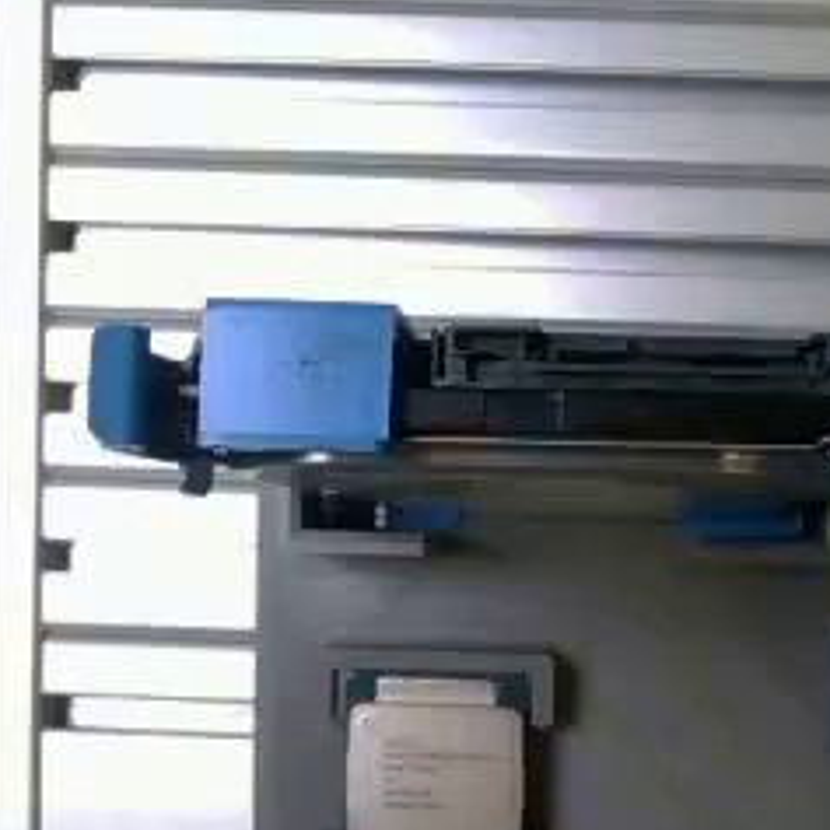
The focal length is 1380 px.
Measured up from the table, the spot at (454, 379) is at 15 centimetres.
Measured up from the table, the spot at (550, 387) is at 15 centimetres.
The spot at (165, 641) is 0 centimetres above the table.
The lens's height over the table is 35 centimetres.
